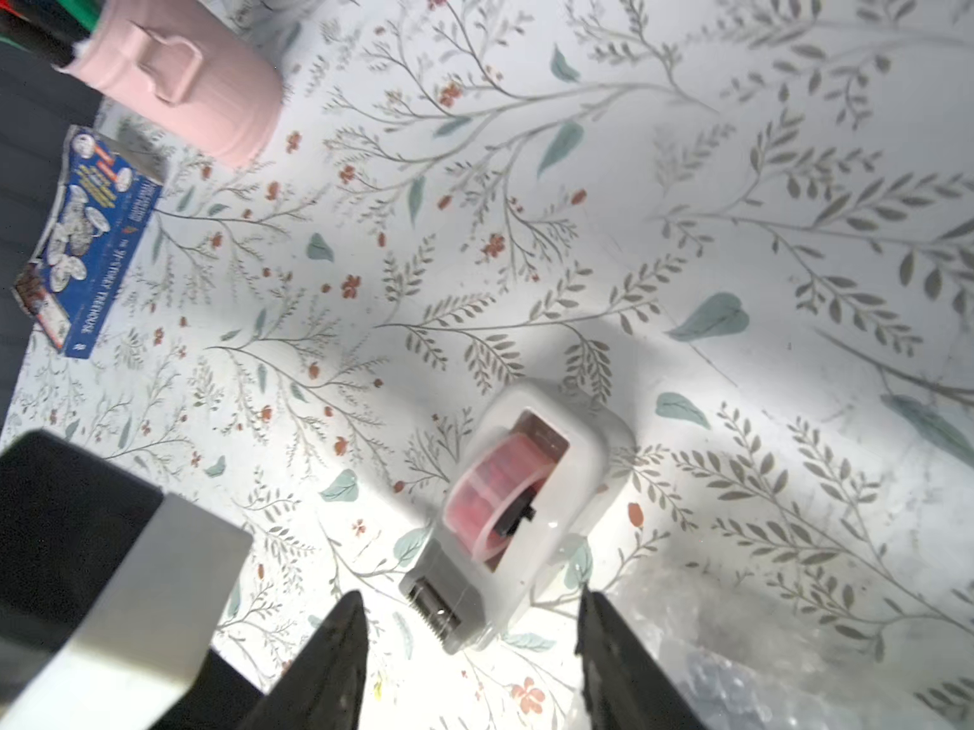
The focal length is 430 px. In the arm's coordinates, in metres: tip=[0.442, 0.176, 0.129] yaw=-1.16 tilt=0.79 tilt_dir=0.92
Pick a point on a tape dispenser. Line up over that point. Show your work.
Tape dispenser: pixel (532, 493)
Spot straight below the gripper: (592, 541)
Error right in the picture ≈ -0.014 m
Error up in the picture ≈ 0.023 m
Picture right, in the arm's axes = (cos(yaw), sin(yaw)) = (cos(-1.16), sin(-1.16)) = (0.399, -0.917)
Picture up, in the arm's axes = (-sin(yaw), cos(yaw)) = (0.917, 0.399)
Move = error right × picture right + error up × picture up = -0.014 × (0.399, -0.917) + 0.023 × (0.917, 0.399) = (0.016, 0.022) m
Target = tip + move = (0.442, 0.176) + (0.016, 0.022) = (0.458, 0.198) m
Distance to move = √(0.016² + 0.022²) = 0.027 m
Lined up already (within 0.02 m)? 0.027 ≥ 0.02, so no
